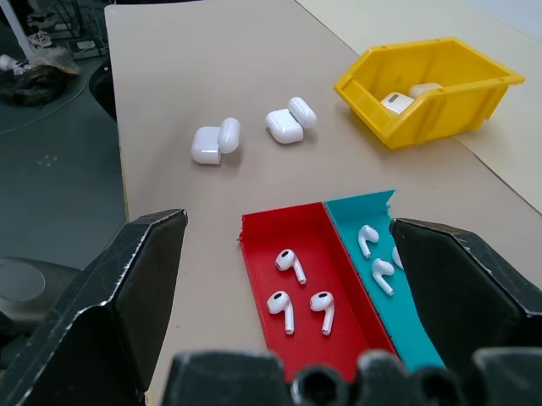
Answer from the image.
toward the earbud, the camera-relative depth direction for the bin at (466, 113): closer
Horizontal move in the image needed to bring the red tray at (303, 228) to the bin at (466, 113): right.
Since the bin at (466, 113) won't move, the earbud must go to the right in the image to meet it.
